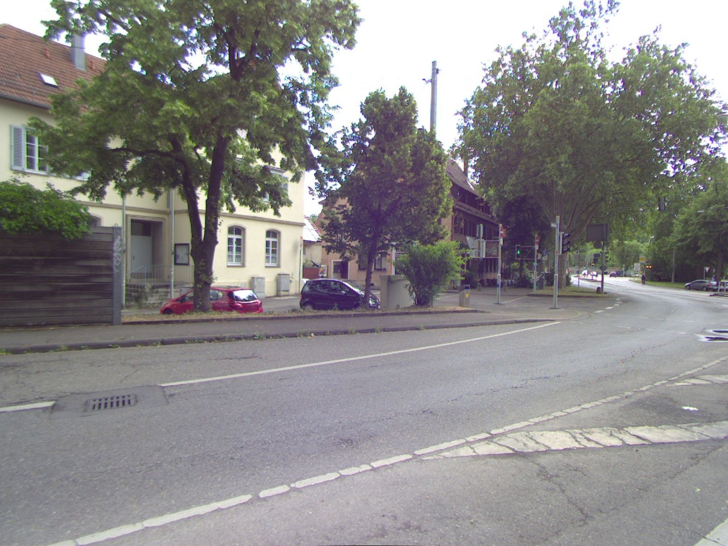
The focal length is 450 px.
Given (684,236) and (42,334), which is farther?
(684,236)

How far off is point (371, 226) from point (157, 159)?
266 inches

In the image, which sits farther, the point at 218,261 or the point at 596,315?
the point at 218,261

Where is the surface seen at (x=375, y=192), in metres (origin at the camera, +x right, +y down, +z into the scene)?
(0.37, -2.42, 14.05)

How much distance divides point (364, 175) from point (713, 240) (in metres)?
73.1

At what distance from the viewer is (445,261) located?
51.3 feet

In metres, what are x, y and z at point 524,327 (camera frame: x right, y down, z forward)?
(4.29, 1.41, 11.92)

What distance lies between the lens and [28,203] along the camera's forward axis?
8.99m

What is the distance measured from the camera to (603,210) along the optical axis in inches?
1593

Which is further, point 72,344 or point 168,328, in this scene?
point 168,328

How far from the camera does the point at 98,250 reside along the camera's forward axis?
975 centimetres

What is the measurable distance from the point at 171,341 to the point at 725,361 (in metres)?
9.97

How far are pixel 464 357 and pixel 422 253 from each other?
8.10 m

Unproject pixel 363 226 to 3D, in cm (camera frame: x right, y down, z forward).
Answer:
(-2, -147, 1483)

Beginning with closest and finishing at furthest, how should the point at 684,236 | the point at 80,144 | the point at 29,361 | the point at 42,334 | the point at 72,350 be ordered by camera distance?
the point at 29,361 < the point at 72,350 < the point at 42,334 < the point at 80,144 < the point at 684,236

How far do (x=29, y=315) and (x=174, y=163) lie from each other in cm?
594

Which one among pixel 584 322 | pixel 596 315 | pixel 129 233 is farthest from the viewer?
pixel 129 233

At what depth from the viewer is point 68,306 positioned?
9.49 m

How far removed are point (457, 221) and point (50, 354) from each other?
112 feet

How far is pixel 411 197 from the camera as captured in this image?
46.1 ft

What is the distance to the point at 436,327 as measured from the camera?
1140cm

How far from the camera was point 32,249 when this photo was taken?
919cm

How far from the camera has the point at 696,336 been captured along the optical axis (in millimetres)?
11166
